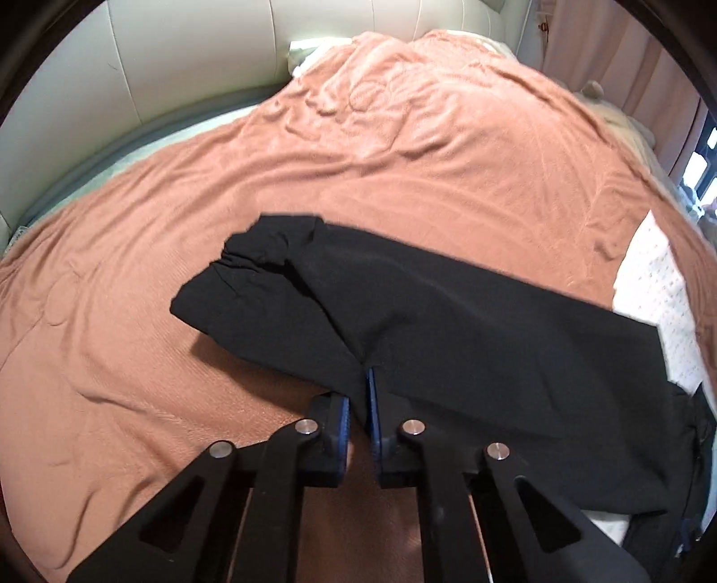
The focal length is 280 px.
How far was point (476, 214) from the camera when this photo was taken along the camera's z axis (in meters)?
0.23

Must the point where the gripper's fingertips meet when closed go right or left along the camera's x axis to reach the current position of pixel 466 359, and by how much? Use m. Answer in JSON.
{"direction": "right", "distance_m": 0.059}

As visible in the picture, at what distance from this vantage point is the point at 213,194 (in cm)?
19.2

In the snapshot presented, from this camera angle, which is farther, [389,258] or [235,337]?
[389,258]

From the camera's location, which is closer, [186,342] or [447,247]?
[186,342]

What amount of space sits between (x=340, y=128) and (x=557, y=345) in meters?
0.30

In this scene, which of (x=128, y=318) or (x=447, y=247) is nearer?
(x=128, y=318)

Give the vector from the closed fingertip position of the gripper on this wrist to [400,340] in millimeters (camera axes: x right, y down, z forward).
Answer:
(23, -17, 5)

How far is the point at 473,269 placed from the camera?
18.5cm

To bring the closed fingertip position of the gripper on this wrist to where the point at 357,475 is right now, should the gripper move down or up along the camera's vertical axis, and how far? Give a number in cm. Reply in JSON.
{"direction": "down", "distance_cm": 4.3}

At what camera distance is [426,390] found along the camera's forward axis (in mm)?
126

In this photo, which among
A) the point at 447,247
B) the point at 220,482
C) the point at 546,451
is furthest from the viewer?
the point at 447,247

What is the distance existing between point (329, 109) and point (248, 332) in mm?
289

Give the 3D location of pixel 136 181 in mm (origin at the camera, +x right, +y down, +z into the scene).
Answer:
(-232, -129, 200)

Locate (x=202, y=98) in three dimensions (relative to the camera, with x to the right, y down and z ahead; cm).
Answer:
(-23.0, -30.7, 27.8)

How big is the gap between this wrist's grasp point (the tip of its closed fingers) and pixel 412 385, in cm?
2.8

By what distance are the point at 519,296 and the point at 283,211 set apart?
186mm

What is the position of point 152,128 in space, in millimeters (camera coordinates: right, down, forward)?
(-299, -258, 257)

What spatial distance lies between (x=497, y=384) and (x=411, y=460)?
0.09m

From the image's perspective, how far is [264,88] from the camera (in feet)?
1.10

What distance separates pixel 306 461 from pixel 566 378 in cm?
17.0

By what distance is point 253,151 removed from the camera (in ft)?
0.78

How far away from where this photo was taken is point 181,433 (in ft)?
0.34

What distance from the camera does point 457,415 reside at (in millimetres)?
122

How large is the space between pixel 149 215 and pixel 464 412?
0.881 feet

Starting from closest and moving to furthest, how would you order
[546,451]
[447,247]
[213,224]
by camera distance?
[546,451] < [213,224] < [447,247]

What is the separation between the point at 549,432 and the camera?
12.1cm
